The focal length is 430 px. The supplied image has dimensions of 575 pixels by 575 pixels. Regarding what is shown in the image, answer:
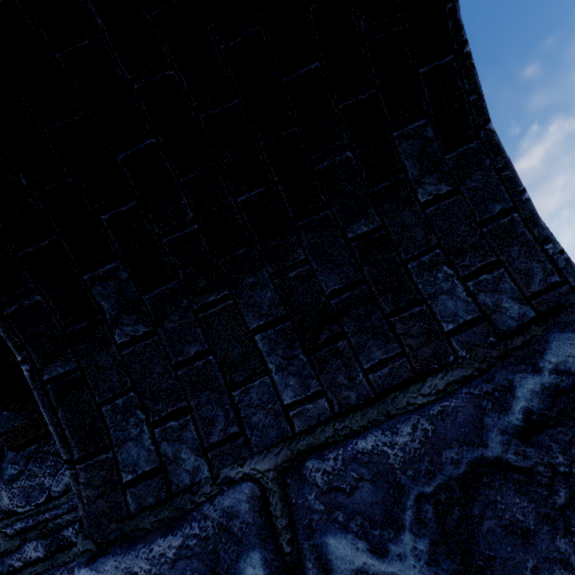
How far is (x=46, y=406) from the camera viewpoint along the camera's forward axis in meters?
1.68

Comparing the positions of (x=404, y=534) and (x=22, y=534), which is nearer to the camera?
(x=404, y=534)

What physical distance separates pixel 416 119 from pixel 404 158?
151 millimetres

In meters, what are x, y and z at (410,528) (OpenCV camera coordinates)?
(0.40, 0.79, 1.33)

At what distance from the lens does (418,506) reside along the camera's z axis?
136 centimetres

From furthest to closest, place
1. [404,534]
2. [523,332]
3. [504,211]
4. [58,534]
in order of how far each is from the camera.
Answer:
[58,534]
[504,211]
[523,332]
[404,534]

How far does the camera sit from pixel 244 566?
137 centimetres

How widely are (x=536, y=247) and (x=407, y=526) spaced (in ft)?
3.83

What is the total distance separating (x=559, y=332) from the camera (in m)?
1.55

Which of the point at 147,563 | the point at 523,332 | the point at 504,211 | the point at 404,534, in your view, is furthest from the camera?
the point at 504,211

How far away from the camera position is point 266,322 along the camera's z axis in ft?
5.63

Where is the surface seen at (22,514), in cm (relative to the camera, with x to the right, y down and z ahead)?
(-209, 180, 323)

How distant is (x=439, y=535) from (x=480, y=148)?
4.82ft

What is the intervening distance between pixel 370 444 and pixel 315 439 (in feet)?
0.65

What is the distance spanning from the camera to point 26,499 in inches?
129

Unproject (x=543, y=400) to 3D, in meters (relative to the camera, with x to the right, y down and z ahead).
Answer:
(0.88, 0.39, 1.45)

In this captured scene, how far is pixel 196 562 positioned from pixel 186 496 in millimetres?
218

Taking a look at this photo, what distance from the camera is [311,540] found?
4.48 ft

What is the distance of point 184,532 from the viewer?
145 cm

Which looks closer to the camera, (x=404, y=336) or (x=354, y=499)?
(x=354, y=499)

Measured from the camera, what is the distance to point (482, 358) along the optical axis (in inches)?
61.5

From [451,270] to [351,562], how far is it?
3.71 feet

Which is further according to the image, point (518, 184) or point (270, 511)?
point (518, 184)
